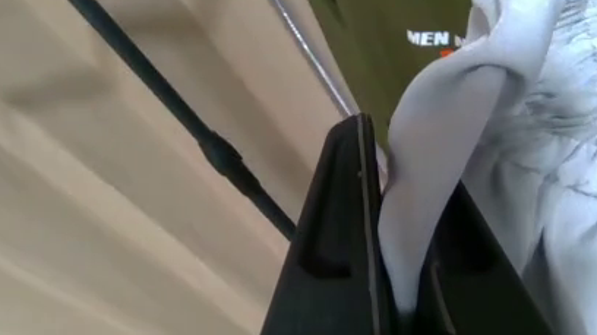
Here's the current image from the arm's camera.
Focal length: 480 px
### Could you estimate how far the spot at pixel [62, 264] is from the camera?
about 34.5 in

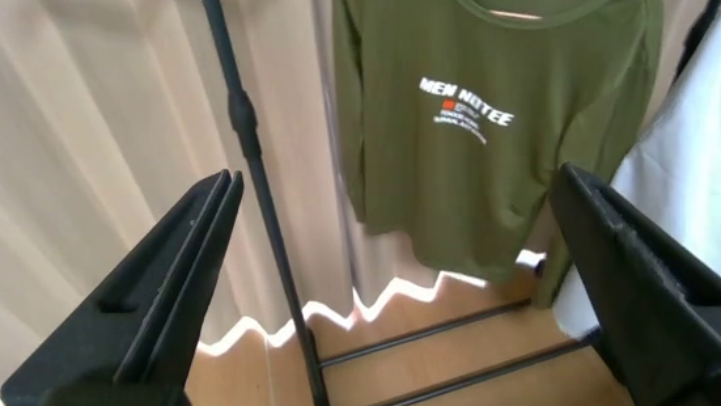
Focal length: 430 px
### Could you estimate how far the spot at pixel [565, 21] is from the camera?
about 17.5 in

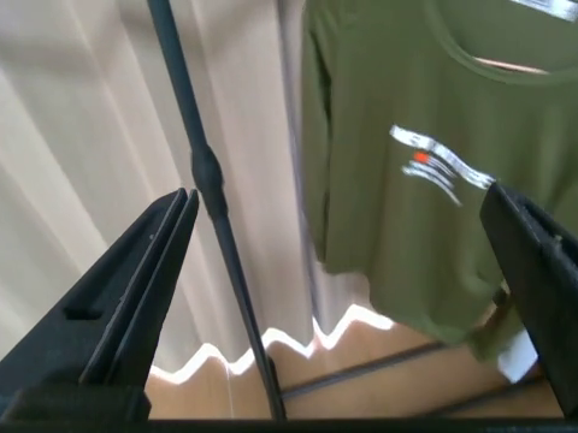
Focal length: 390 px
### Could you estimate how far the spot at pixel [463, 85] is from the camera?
about 16.8 in

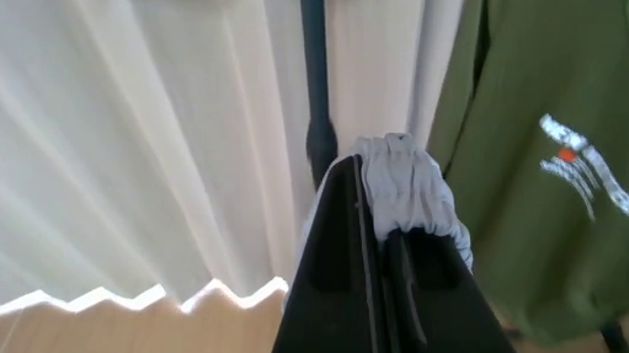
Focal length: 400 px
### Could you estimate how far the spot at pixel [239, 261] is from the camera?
about 40.0 in

